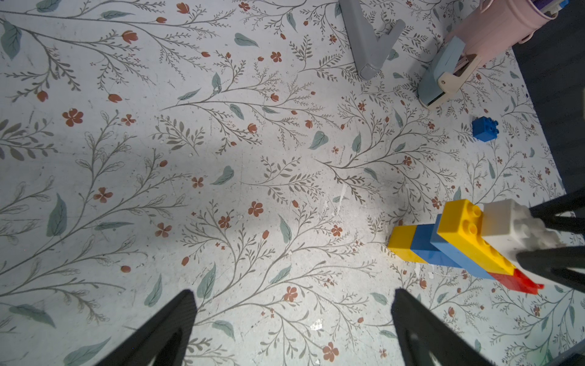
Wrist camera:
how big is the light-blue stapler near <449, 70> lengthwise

about 113 mm

